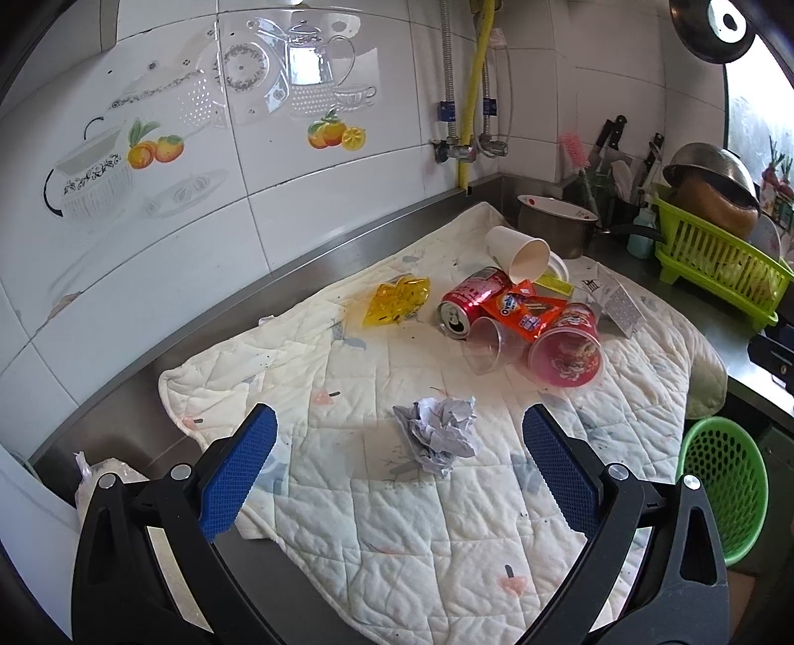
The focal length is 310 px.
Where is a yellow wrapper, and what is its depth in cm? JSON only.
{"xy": [395, 300], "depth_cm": 42.1}
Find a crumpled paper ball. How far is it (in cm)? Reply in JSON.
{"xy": [437, 432], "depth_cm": 25.2}
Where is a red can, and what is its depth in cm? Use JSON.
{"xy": [469, 308], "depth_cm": 36.9}
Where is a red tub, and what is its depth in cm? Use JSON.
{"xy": [568, 348], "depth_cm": 37.2}
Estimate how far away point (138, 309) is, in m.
0.247
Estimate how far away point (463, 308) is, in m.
0.369
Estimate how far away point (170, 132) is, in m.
0.201
